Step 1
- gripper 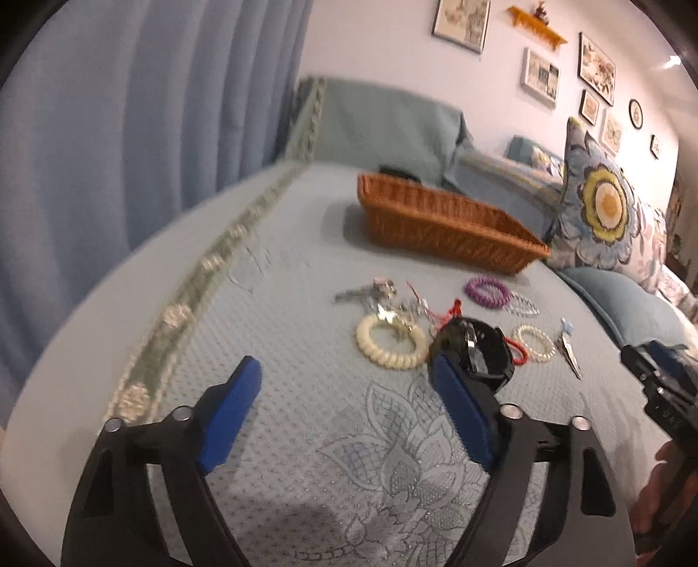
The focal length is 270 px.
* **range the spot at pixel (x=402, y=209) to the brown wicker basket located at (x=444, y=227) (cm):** 5.3
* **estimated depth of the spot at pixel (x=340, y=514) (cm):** 9.7
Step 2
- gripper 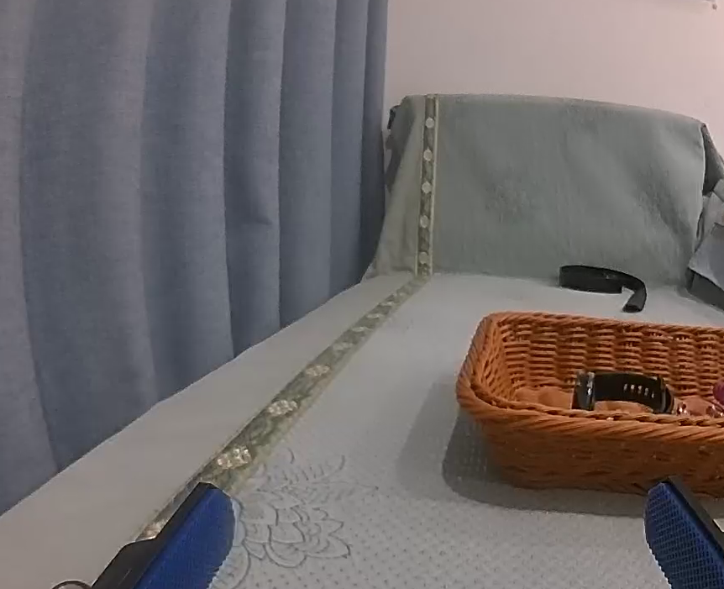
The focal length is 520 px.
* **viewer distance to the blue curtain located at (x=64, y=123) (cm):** 41.8
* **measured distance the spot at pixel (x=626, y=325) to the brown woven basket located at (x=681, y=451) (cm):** 17.5
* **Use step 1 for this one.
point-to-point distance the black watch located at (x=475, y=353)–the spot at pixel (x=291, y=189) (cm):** 50.5
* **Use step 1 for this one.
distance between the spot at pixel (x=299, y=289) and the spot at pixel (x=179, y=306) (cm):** 10.9
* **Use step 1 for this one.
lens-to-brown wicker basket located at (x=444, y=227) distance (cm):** 28.9
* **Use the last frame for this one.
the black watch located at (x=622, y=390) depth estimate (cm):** 29.7
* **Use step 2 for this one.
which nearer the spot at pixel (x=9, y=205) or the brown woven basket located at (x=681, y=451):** brown woven basket located at (x=681, y=451)
